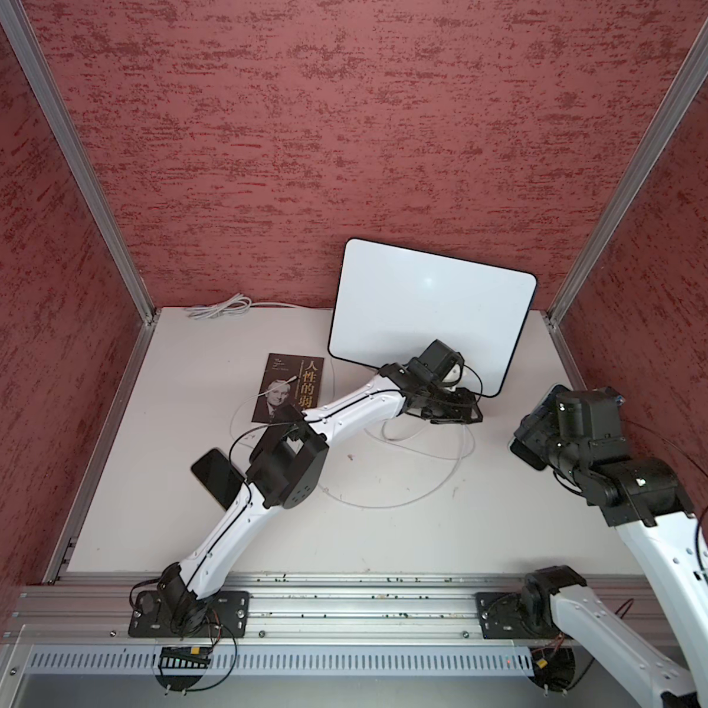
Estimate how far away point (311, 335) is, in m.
1.211
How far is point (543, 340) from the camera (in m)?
1.195
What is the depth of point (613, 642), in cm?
54.1
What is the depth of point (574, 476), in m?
0.548
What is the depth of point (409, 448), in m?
0.963
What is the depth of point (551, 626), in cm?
64.3
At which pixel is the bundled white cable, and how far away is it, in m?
(235, 304), 1.224 m
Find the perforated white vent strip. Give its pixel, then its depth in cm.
(123, 659), 71.1 cm
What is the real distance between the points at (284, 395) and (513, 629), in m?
0.640
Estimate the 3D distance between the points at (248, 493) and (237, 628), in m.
0.301
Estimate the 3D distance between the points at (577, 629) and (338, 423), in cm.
43.8
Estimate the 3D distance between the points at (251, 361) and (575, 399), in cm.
77.9
